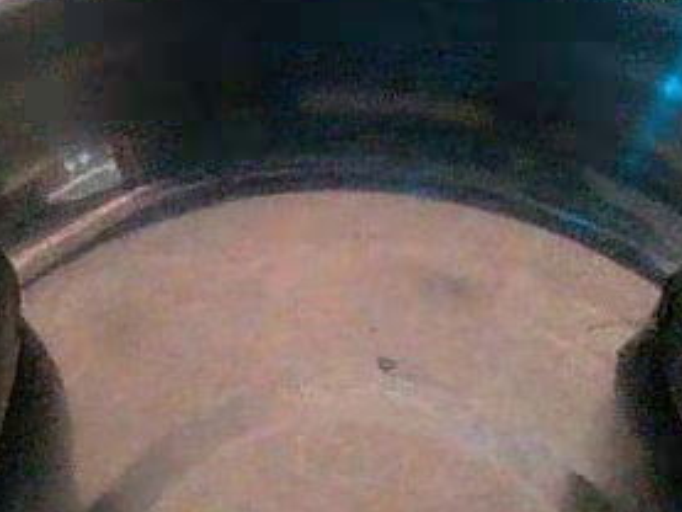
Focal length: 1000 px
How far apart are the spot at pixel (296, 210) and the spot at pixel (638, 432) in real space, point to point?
4.2 centimeters
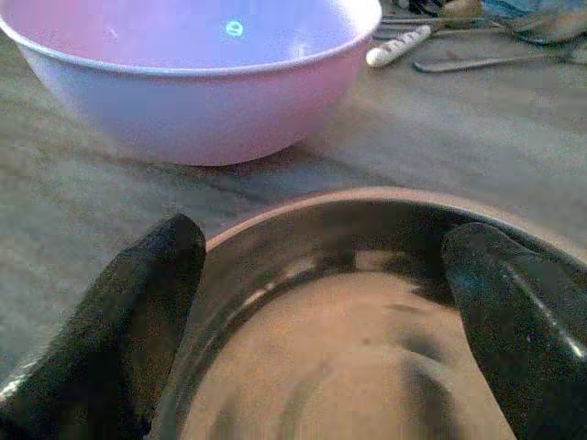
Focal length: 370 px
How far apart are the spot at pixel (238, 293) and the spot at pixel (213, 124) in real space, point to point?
5.4 centimeters
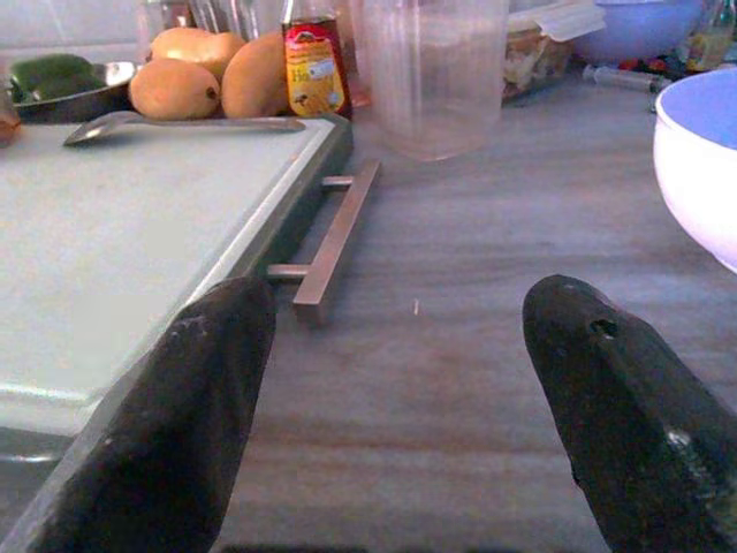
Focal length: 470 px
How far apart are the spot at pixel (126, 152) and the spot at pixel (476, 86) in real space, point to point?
23.7 centimeters
